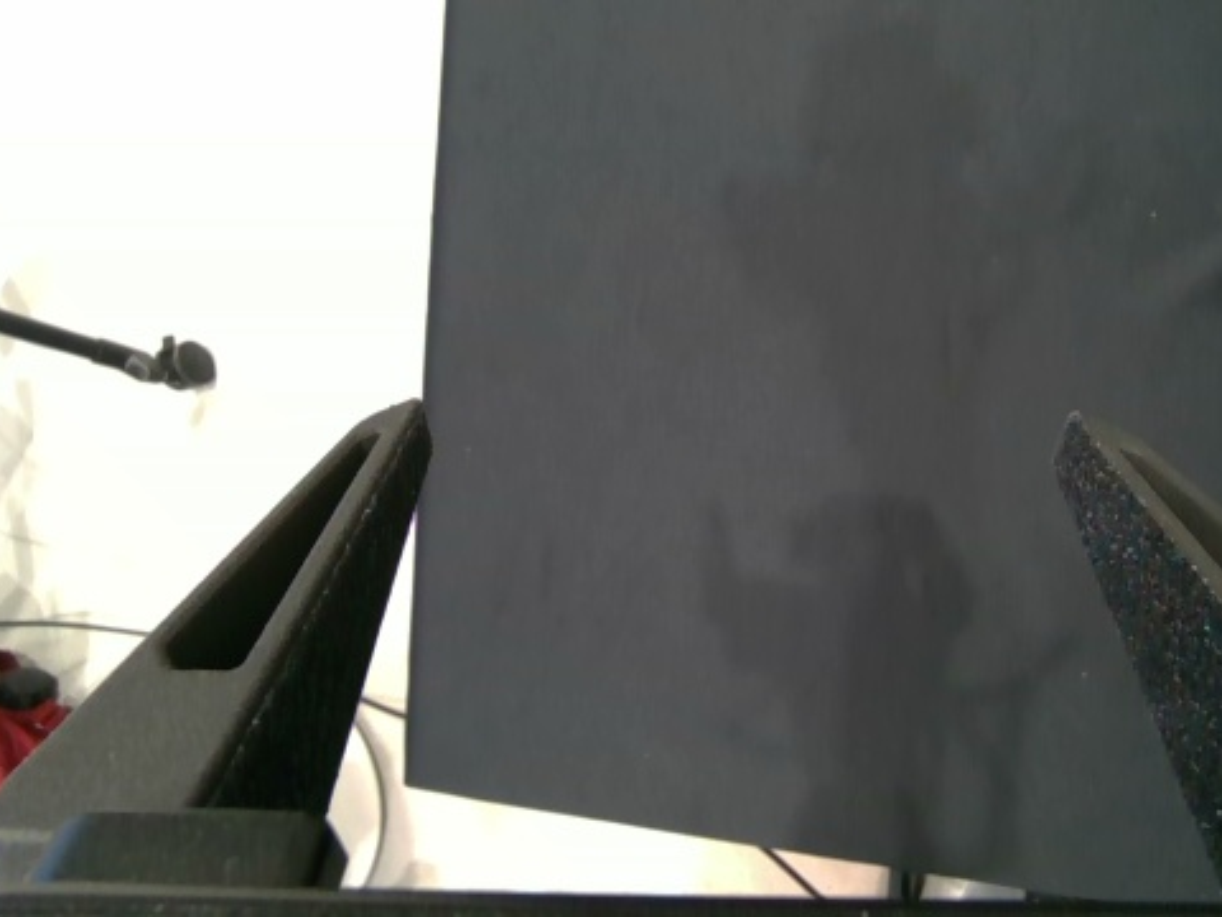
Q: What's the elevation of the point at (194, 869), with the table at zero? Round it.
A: 15 in
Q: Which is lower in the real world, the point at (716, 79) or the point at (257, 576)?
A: the point at (716, 79)
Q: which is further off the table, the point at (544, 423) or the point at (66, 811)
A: the point at (66, 811)
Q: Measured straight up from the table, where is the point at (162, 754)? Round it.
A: 15 in
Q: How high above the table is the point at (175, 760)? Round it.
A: 15 in
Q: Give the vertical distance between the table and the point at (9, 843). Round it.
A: 15 in
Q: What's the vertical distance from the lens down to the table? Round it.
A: 17 in
